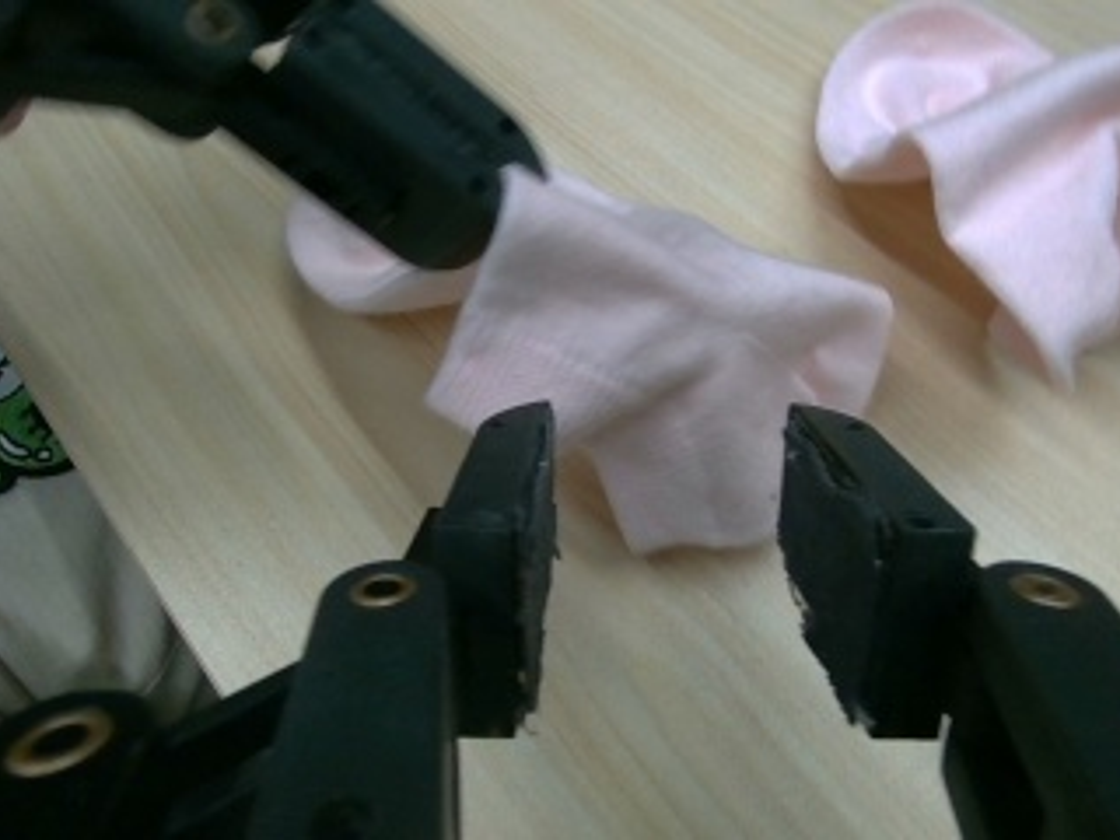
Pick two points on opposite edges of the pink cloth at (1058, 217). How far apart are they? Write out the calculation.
Physical size ≈ 5.9 cm
Endpoints: (1036, 357), (1085, 57)
Size in pixels = √((1085 - 1036)² + (357 - 57)²) = 304 px
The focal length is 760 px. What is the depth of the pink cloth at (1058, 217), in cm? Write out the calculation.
Depth = focal length · physical size / size in pixels = 760 · 5.9 / 304 = 14.8 cm
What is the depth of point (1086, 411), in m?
0.17
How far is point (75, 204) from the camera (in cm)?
20.8
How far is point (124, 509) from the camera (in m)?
0.17
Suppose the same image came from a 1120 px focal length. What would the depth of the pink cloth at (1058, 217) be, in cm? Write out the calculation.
Depth = focal length · physical size / size in pixels = 1120 · 5.9 / 304 = 21.7 cm
